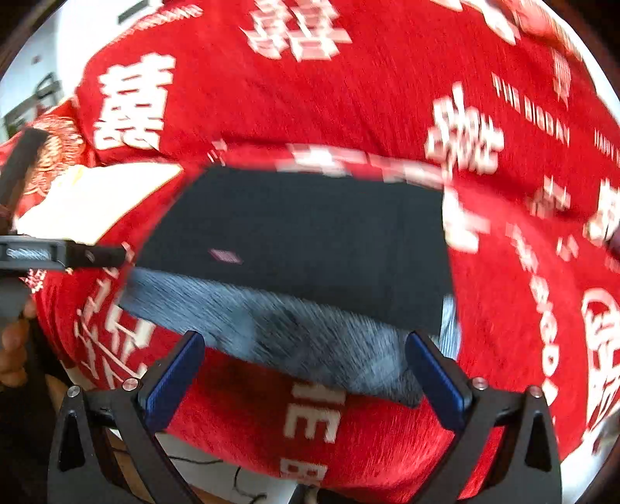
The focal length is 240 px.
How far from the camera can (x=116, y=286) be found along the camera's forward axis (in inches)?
8.91

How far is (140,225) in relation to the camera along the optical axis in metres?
0.32

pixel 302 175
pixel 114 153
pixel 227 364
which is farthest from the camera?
pixel 114 153

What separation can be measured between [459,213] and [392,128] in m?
0.22

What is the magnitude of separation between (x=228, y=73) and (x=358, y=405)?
25.11 inches

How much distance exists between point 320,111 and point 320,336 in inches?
17.57

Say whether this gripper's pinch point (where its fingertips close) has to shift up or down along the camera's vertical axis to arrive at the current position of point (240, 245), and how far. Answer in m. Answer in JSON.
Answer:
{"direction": "up", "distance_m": 0.052}

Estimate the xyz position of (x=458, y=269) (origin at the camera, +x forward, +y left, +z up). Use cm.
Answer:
(22.1, -16.5, -0.3)

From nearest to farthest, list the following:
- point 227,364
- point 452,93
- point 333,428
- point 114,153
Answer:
point 333,428
point 227,364
point 452,93
point 114,153

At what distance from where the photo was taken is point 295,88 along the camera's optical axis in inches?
15.47

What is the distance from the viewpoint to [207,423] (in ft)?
0.49

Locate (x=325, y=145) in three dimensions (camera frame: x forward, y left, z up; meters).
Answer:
(0.462, -0.043, 0.255)

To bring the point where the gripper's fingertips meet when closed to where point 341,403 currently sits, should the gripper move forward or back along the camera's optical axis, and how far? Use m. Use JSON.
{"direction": "forward", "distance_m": 0.029}

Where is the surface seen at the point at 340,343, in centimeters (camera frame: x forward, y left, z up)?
(13.1, -2.0, -4.4)

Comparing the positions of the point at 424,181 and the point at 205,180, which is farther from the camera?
the point at 424,181

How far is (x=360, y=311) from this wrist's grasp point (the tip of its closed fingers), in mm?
34

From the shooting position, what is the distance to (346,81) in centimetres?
37.0

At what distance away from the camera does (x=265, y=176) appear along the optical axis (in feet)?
0.80

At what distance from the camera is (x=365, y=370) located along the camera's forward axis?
124 mm

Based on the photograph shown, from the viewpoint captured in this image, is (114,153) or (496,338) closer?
(496,338)

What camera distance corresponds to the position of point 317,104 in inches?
15.85

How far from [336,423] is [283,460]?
0.165 feet

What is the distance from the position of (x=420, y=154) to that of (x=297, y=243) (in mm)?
409

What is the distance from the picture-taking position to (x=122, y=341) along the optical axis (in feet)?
0.62

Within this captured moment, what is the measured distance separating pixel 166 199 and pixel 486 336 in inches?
20.47

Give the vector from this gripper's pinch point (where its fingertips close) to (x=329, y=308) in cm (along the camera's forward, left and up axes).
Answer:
(1.0, -1.3, 1.1)

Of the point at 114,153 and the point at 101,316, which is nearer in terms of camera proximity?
the point at 101,316
